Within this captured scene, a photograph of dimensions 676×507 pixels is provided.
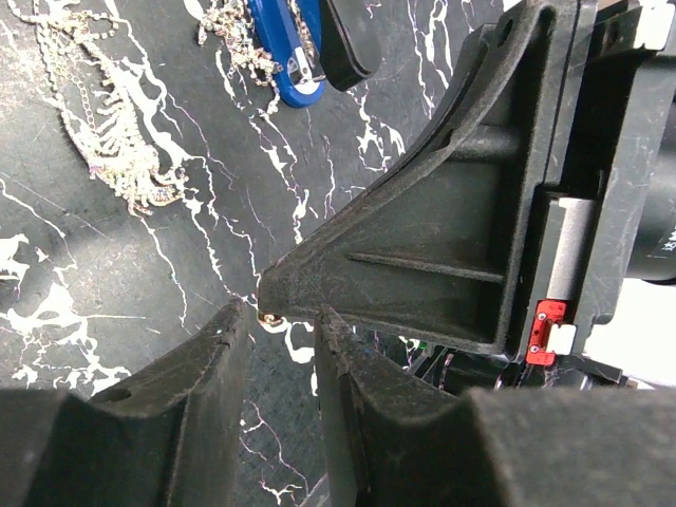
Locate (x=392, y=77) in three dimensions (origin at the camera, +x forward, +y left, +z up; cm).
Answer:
(36.5, -4.2, 13.8)

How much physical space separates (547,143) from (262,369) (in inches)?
9.09

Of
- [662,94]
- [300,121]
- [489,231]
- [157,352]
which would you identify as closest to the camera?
[662,94]

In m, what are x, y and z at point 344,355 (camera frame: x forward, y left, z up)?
(0.097, -0.001, -0.021)

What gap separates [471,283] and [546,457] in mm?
122

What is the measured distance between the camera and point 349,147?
0.338m

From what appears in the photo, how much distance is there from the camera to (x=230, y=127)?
10.36 inches

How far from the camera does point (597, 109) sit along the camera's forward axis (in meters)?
0.128

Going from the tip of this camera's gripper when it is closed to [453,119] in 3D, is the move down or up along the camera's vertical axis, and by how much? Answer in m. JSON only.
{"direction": "up", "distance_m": 0.059}

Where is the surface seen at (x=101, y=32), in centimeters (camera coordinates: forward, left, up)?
(20.5, 11.2, 10.5)

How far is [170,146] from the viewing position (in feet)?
0.776

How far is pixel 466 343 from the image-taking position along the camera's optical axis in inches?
5.67

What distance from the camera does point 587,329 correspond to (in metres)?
0.133

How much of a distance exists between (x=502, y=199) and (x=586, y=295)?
35mm

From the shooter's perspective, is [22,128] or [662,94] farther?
[22,128]

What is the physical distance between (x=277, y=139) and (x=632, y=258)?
0.673ft

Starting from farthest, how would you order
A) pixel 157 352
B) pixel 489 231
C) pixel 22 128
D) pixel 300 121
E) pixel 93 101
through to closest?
1. pixel 300 121
2. pixel 157 352
3. pixel 93 101
4. pixel 22 128
5. pixel 489 231

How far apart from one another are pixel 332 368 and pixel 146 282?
0.567ft

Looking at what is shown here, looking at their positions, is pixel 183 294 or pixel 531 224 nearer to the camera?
pixel 531 224

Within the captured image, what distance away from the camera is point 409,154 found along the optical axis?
0.164m

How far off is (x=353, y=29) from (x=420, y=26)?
168 mm

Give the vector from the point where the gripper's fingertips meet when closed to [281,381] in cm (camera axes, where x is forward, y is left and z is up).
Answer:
(16.9, 2.1, -7.1)

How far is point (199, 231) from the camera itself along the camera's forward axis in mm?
256

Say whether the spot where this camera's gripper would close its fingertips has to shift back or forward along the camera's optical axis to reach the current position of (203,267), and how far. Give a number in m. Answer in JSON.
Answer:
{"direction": "forward", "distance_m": 0.112}

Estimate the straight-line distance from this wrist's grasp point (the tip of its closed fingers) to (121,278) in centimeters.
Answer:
12.1

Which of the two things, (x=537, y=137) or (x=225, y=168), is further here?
(x=225, y=168)

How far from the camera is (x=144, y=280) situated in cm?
23.4
